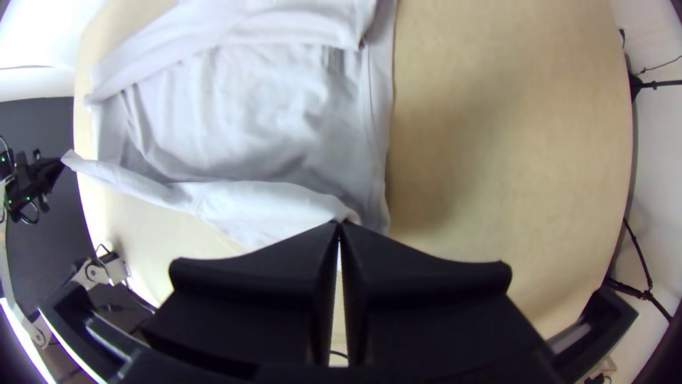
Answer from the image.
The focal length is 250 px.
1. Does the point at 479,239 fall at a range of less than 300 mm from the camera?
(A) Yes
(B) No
A
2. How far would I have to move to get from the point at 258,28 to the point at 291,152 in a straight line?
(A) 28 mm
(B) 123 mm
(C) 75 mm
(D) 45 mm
B
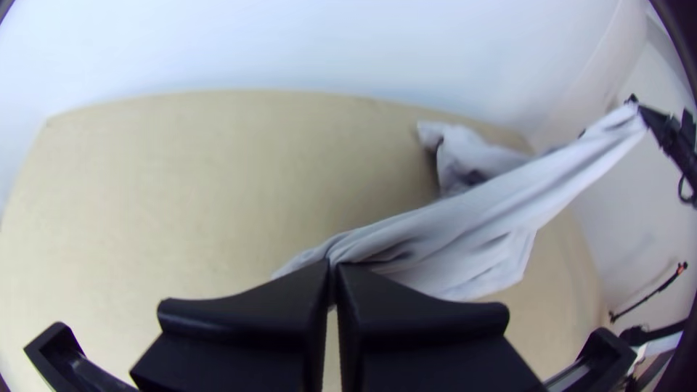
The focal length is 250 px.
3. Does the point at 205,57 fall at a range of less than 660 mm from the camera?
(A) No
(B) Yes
B
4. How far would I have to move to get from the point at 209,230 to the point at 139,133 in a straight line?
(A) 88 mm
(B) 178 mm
B
